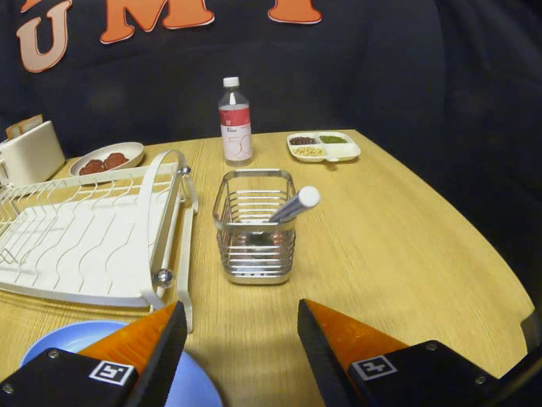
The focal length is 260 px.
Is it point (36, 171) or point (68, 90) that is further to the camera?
point (68, 90)

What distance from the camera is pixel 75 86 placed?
538 millimetres

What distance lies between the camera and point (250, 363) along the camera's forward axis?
16.9cm

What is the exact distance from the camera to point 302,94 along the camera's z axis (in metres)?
0.655

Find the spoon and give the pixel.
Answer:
(293,205)

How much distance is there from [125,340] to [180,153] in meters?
0.282

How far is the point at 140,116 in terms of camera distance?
64.1cm

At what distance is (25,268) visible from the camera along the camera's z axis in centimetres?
22.2

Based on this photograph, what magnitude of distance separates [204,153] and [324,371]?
52.8 centimetres

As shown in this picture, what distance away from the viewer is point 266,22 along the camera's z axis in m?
0.513

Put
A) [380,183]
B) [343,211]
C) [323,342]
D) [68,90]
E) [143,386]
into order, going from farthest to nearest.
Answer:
[68,90], [380,183], [343,211], [323,342], [143,386]

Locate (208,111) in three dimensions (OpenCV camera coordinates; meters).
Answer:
(-0.169, -0.294, 0.659)

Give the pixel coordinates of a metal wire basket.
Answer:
(255, 234)

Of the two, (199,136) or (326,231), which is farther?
(199,136)

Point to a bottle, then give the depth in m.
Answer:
[235, 122], 0.420 m

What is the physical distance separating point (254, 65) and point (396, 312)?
67.7cm

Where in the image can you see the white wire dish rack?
(72, 238)

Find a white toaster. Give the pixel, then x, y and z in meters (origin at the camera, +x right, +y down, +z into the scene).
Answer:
(27, 153), at (-0.549, -0.132, 0.378)

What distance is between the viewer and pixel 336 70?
613mm

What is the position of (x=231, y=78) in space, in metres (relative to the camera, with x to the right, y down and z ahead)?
(-0.061, -0.248, 0.393)

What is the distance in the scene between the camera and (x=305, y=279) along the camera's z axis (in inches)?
9.65

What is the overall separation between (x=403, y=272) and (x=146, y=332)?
0.248 metres
